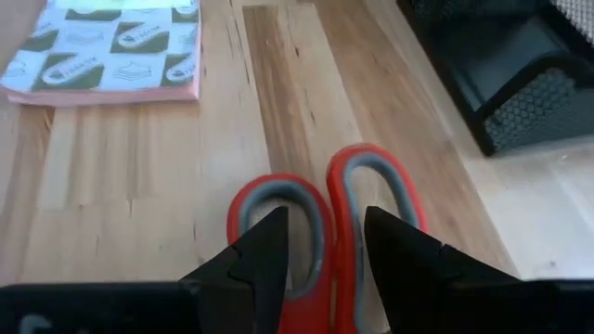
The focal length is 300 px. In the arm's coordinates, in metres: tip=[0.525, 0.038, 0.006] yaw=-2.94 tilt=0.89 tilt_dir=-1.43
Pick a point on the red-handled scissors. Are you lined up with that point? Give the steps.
Red-handled scissors: pixel (337, 263)
Going straight down, the gripper lands at: (329, 222)
Gap right in the image ≈ 0.002 m
Gap up in the image ≈ -0.015 m
Image right, in the arm's axes = (cos(yaw), sin(yaw)) = (cos(-2.94), sin(-2.94)) = (-0.980, -0.200)
Image up, in the arm's axes = (-sin(yaw), cos(yaw)) = (0.200, -0.980)
Move = gap right × image right + gap up × image up = 0.002 × (-0.980, -0.200) + (-0.015) × (0.200, -0.980) = (-0.005, 0.014) m
Target = tip + move = (0.525, 0.038) + (-0.005, 0.014) = (0.520, 0.052) m
Length of the move = √((-0.005)² + 0.014²) = 0.015 m
Lined up (within 0.02 m)? 0.015 < 0.02, so yes
